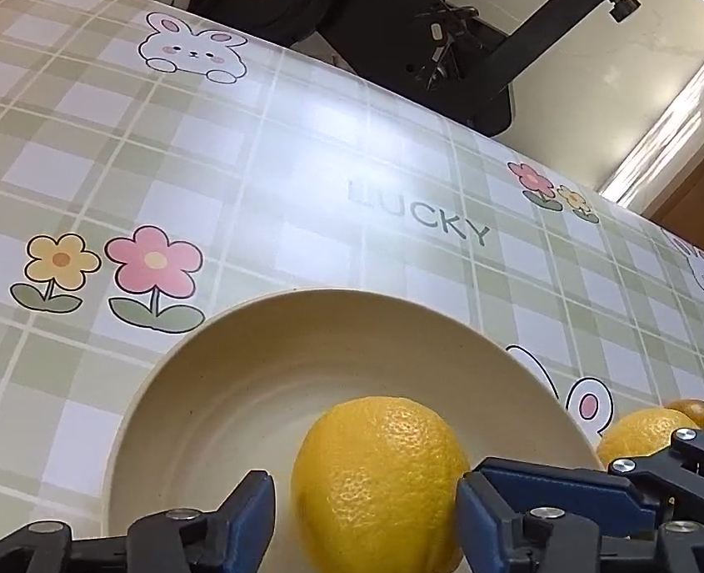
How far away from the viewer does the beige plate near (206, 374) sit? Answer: 200 millimetres
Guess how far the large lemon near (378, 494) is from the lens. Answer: 143 millimetres
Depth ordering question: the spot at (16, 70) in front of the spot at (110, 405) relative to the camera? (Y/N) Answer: N
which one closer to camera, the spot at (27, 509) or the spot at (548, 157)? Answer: the spot at (27, 509)
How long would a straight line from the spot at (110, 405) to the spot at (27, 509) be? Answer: 47 millimetres
